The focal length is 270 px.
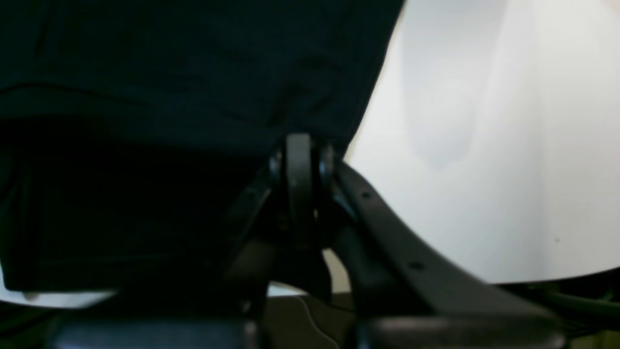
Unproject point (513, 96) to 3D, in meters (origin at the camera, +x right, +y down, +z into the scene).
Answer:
(0.182, -0.070, 0.237)

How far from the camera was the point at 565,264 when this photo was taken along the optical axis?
0.735 ft

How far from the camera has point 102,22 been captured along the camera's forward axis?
0.166 m

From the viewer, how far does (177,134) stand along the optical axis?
158 mm

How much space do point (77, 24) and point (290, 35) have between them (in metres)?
0.133

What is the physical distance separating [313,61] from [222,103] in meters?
0.069

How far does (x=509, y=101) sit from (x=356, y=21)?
0.154 meters

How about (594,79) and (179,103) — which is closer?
(179,103)

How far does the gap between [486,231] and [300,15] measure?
221 mm

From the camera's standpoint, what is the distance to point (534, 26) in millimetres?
257

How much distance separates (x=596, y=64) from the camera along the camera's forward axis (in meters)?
0.271

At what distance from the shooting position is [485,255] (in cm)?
20.8

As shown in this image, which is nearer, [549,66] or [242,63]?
[242,63]

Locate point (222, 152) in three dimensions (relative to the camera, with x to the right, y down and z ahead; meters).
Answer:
(-0.053, -0.014, 0.161)

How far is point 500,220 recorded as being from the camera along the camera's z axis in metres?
0.216

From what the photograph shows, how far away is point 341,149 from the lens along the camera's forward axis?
0.605ft

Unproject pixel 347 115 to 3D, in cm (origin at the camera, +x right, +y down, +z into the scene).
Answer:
(2.6, -4.2, 18.9)

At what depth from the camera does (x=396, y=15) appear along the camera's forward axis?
0.720 feet

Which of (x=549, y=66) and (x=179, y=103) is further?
(x=549, y=66)

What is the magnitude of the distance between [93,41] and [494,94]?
30.6cm

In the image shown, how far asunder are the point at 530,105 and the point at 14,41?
0.387 meters
